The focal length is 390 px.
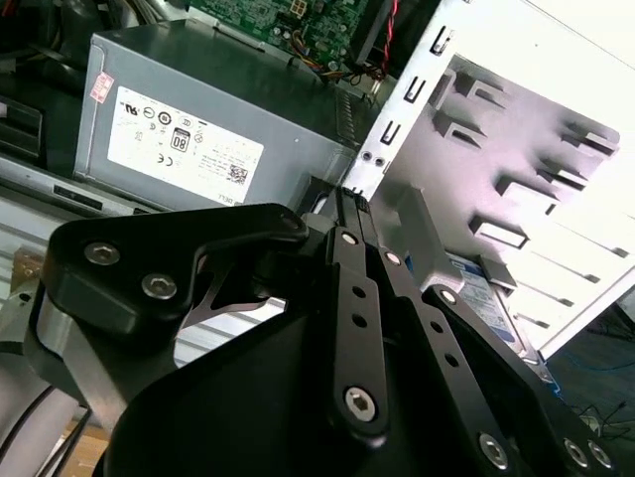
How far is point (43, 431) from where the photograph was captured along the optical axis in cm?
38.8

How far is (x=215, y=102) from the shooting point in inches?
7.76

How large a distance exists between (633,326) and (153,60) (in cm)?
148.1

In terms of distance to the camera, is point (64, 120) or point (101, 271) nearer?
point (101, 271)

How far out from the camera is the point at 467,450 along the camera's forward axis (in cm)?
6.3

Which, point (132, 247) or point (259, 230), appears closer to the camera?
point (132, 247)

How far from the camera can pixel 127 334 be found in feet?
0.229

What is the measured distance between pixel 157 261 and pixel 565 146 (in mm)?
388

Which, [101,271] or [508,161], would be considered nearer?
[101,271]

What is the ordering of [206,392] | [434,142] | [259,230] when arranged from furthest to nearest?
[434,142]
[259,230]
[206,392]

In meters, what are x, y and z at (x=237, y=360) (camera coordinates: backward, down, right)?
(-0.071, 0.023, -0.014)

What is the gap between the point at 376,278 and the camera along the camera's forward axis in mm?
122

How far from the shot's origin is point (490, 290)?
0.382 metres

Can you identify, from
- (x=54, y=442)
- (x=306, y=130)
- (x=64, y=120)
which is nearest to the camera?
(x=306, y=130)

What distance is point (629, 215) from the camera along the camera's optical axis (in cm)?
39.7

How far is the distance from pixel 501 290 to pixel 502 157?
131 millimetres

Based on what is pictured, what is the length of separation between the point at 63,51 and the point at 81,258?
34.0cm

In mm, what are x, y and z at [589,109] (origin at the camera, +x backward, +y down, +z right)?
(-341, -111, 240)

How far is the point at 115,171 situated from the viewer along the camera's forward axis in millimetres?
218

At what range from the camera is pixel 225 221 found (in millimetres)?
103

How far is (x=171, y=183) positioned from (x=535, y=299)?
0.429m

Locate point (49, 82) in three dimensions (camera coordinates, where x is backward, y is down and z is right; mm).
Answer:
(-333, -131, -229)
